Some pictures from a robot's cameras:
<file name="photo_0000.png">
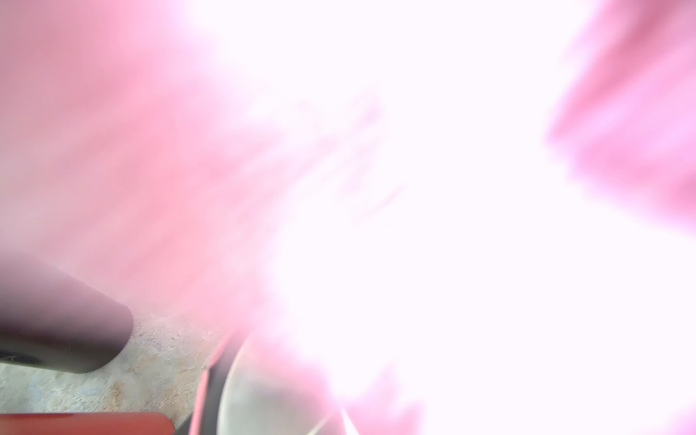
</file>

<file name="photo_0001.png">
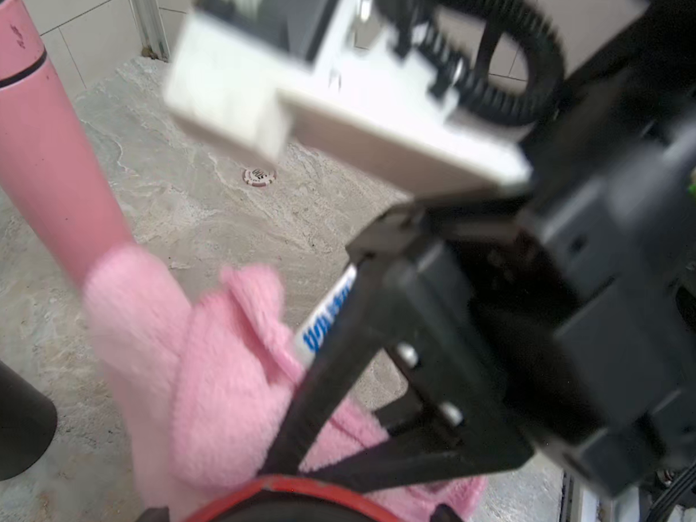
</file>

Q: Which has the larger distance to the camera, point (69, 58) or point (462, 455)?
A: Looks like point (69, 58).
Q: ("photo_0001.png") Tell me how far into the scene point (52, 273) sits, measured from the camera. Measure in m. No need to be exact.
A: I'd say 0.35 m.
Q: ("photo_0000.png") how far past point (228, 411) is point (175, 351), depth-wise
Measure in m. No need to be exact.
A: Around 0.17 m, I think.
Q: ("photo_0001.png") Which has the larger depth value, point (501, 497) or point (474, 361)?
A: Point (501, 497).
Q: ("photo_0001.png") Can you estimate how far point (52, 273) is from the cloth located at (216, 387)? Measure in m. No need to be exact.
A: It comes to 0.35 m.
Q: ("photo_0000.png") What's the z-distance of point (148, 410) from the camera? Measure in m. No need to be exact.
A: Approximately 0.22 m.
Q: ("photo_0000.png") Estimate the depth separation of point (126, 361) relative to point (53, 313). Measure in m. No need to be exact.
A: Estimated 0.07 m.
